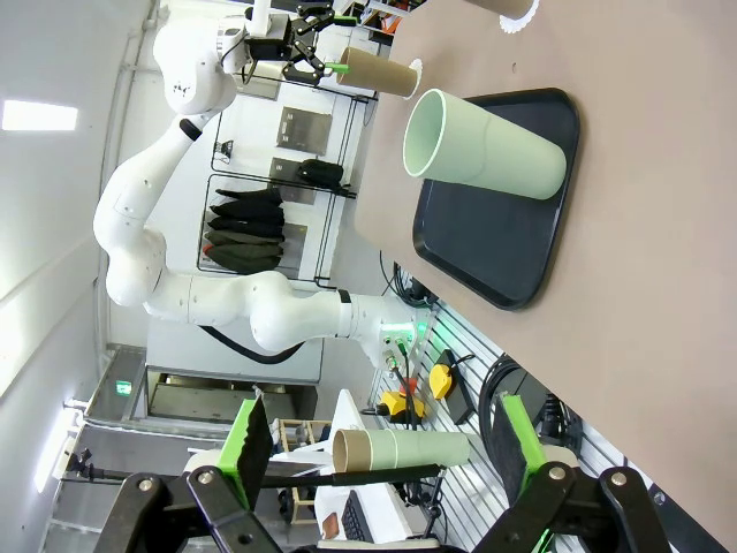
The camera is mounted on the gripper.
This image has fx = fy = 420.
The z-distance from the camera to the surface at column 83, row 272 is 337.1cm.
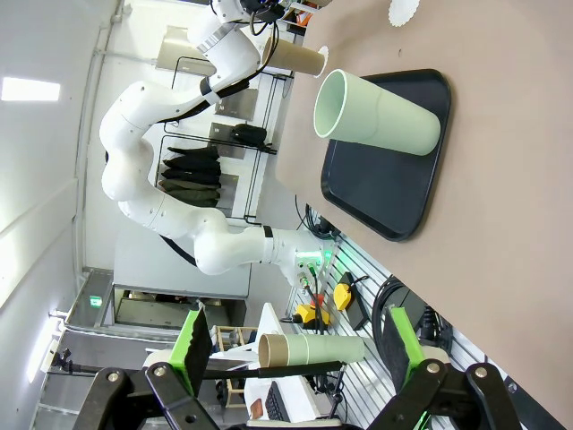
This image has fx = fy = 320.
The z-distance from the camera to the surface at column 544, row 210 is 25.1cm.
